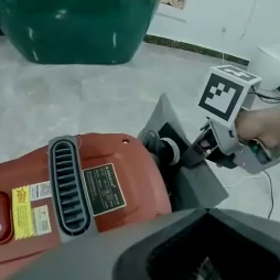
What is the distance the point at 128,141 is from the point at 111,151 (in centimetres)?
3.0

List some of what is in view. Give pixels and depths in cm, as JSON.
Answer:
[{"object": "green counter", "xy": [67, 13], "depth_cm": 83.6}, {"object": "red vacuum cleaner", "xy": [67, 190], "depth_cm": 17.1}]

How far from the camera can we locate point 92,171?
0.219m

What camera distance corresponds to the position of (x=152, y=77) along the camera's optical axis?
47.77 inches

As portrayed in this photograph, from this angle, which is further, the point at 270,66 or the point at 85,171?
the point at 270,66

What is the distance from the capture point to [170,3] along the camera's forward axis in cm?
139.3

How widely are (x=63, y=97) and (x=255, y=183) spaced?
113.9 centimetres

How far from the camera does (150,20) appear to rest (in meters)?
1.048

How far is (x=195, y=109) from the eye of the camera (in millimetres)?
1053

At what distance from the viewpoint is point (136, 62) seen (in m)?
1.329

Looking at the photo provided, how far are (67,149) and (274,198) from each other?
95.3cm

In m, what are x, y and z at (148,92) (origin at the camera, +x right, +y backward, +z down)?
(0.045, -1.090, -0.313)

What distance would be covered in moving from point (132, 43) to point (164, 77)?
0.350 metres

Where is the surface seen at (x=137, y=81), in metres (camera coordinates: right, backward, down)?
(-0.033, -1.149, -0.405)

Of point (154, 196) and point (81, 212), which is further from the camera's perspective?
point (154, 196)

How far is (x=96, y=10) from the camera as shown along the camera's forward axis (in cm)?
84.9

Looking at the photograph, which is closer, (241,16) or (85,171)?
(85,171)

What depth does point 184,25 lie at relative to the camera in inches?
61.40
